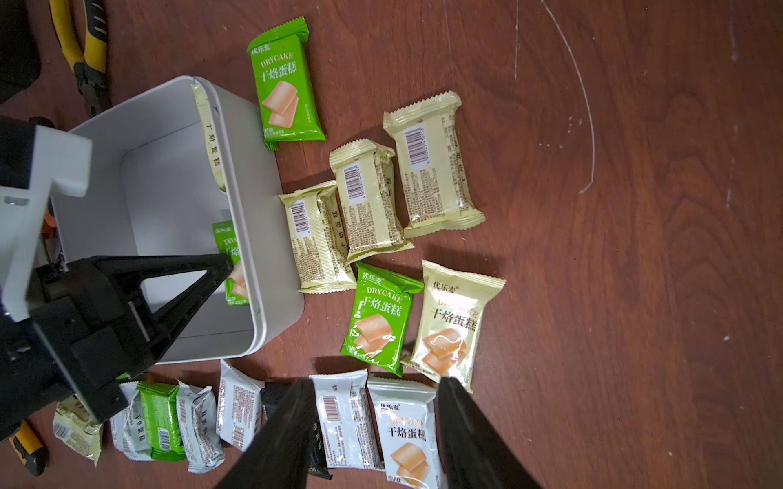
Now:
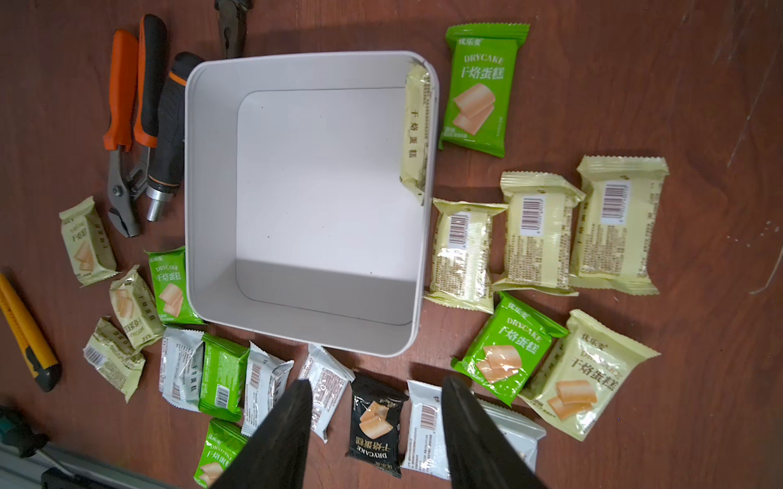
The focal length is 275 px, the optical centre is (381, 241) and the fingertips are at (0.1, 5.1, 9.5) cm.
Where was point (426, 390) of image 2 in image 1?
[325, 381]
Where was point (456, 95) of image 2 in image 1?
[264, 98]
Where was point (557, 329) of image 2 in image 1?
[413, 285]
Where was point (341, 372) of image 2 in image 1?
[249, 385]
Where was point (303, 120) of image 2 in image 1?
[166, 164]
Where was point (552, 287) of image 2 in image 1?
[388, 245]
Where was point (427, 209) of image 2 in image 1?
[238, 208]
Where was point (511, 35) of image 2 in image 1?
[292, 31]
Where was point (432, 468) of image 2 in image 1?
[349, 460]
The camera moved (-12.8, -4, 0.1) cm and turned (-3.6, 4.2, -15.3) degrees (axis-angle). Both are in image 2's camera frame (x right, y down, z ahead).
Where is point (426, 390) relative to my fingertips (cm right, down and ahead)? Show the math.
In image 1: (325, 381)
Lens distortion: small
With the camera's turn undone = (325, 381) rotated by (3.6, -4.2, 15.3) degrees = (273, 341)
Shift in x = 273 − 426 = -153 px
Pixels from centre = 273 − 381 = -108 px
Depth = (focal length × move right − pixels from centre × move ahead) / shift = (275 × (-12.8) − (-108) × 0.1) / (-153) = (-3520 − (-10.8)) / (-153) = -3509.2 / (-153) = 22.9 cm
Right of the camera ≈ 3.8 cm
Down from the camera ≈ 11.6 cm
From the fingertips = (right, down, depth) − fingertips = (3.8, 11.6, 22.9) − (0.1, 5.1, 9.5) = (3.7, 6.5, 13.4) cm
Between the fingers? no
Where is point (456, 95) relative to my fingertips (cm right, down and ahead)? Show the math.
In image 1: (264, 98)
Lens distortion: small
With the camera's turn undone = (264, 98) rotated by (3.6, -4.2, 15.3) degrees = (282, 40)
Shift in x = 282 − 456 = -174 px
Pixels from centre = 282 − 381 = -99 px
Depth = (focal length × move right − pixels from centre × move ahead) / shift = (275 × (-12.8) − (-99) × 0.1) / (-174) = (-3520 − (-9.9)) / (-174) = -3510.1 / (-174) = 20.2 cm
Right of the camera ≈ 5.6 cm
Down from the camera ≈ -10.0 cm
From the fingertips = (right, down, depth) − fingertips = (5.6, -10.0, 20.2) − (0.1, 5.1, 9.5) = (5.5, -15.1, 10.7) cm
Between the fingers? no
